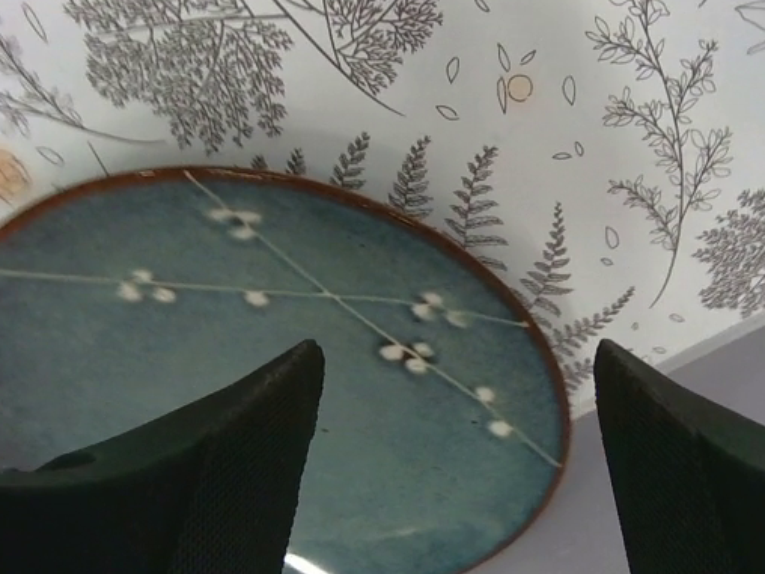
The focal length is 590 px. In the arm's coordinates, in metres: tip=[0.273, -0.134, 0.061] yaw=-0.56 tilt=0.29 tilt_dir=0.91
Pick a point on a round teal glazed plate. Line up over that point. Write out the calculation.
Round teal glazed plate: pixel (134, 293)
Spot straight below the gripper: (454, 281)
Error right in the picture ≈ -0.102 m
Error up in the picture ≈ -0.011 m
Picture right, in the arm's axes = (cos(yaw), sin(yaw)) = (cos(-0.56), sin(-0.56)) = (0.847, -0.531)
Picture up, in the arm's axes = (-sin(yaw), cos(yaw)) = (0.531, 0.847)
Move = error right × picture right + error up × picture up = -0.102 × (0.847, -0.531) + (-0.011) × (0.531, 0.847) = (-0.092, 0.045) m
New position = tip + move = (0.273, -0.134) + (-0.092, 0.045) = (0.181, -0.089) m
Length of the move = √((-0.092)² + 0.045²) = 0.102 m
Lined up before the move (within 0.02 m)? 0.102 ≥ 0.02, so no
